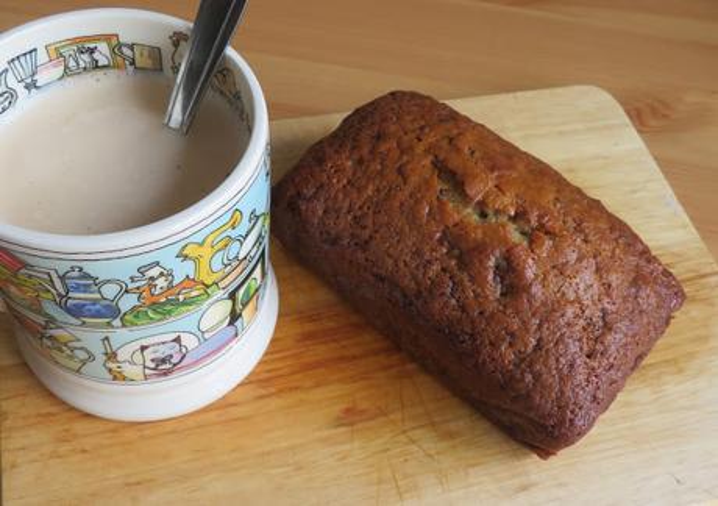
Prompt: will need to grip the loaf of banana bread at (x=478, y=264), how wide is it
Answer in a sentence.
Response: Side to side, the width of the loaf of banana bread at (x=478, y=264) is about 7.8cm.

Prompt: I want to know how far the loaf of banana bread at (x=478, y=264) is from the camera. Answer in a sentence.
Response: Looking through the camera, the loaf of banana bread at (x=478, y=264) is about 42.5cm away.

